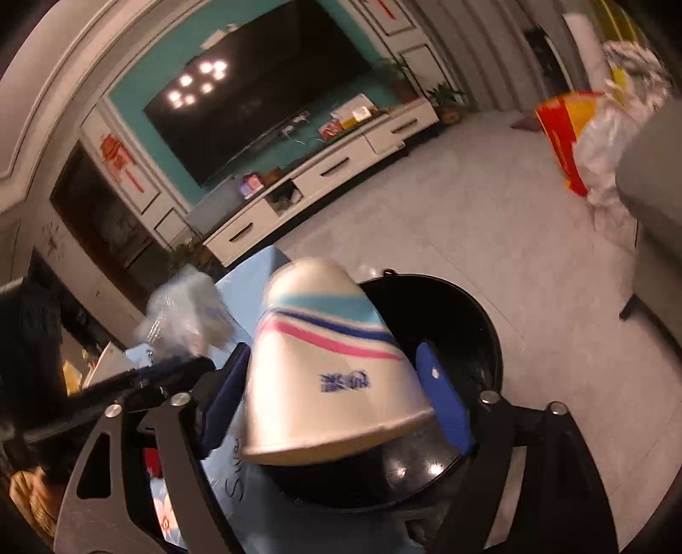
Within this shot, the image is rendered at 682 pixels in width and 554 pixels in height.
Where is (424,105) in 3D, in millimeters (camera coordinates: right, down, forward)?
(651, -1285, 1586)

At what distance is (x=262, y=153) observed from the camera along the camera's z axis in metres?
1.851

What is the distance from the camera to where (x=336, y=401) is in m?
0.083

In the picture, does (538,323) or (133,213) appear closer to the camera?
(538,323)

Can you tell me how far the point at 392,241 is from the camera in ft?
3.589

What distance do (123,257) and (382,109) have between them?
154.75 inches

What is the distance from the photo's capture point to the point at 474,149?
1293 mm

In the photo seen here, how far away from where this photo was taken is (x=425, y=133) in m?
1.782

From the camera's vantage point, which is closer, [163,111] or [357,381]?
[357,381]

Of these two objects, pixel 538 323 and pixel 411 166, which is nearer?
pixel 538 323

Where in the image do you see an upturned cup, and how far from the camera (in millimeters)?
(328, 367), 94 millimeters

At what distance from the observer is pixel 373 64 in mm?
1592

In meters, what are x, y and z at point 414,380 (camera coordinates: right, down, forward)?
(0.031, 0.042, 0.099)

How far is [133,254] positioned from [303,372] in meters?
3.930

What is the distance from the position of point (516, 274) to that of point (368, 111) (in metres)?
1.692

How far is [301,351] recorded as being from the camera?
9.8 centimetres

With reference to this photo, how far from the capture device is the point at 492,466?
44 millimetres

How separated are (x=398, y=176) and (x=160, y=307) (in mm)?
1641
